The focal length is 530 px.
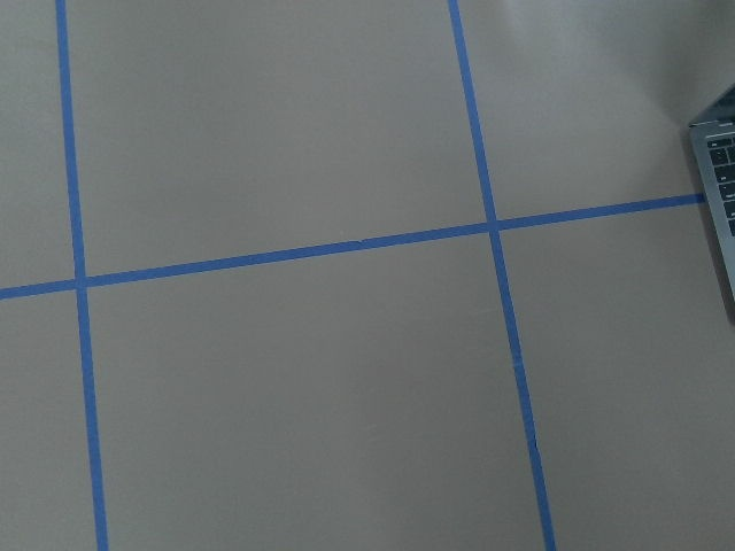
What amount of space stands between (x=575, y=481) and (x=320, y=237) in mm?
337

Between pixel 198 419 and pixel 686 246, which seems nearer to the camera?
pixel 198 419

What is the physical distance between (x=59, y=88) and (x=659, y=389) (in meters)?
0.664

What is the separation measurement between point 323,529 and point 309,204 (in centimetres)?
30.6

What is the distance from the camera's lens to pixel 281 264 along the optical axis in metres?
0.519

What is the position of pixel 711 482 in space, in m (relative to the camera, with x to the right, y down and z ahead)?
(0.329, 0.196, 0.507)

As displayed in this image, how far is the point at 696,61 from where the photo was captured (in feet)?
1.844

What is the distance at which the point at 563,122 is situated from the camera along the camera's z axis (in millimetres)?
548

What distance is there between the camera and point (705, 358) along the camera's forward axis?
52.2 cm

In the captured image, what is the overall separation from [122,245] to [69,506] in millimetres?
245

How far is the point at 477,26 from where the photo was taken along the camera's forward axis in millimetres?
558

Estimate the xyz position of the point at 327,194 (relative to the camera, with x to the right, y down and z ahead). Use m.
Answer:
(-0.039, -0.083, 0.529)

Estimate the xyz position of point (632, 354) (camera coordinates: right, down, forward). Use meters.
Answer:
(0.258, 0.075, 0.520)

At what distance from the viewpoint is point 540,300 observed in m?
0.523

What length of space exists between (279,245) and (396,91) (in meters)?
0.198

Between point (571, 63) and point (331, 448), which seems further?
point (571, 63)

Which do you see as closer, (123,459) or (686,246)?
(123,459)

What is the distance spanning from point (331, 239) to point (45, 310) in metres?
0.280

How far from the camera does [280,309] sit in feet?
1.684

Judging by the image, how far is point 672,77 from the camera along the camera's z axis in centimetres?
55.9

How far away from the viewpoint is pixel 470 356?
51.4cm
